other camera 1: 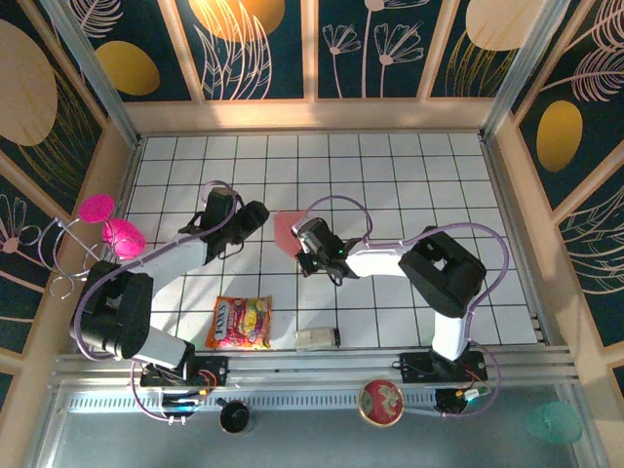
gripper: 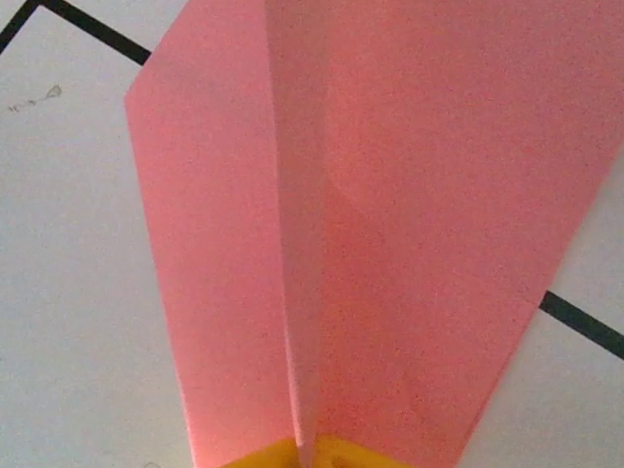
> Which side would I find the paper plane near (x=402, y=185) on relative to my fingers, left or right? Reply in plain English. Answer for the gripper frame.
The side of the gripper that the paper plane near (x=402, y=185) is on is the right.
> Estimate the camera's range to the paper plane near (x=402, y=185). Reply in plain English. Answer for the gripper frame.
The z-distance from the camera to the paper plane near (x=402, y=185) is 10.5 centimeters.
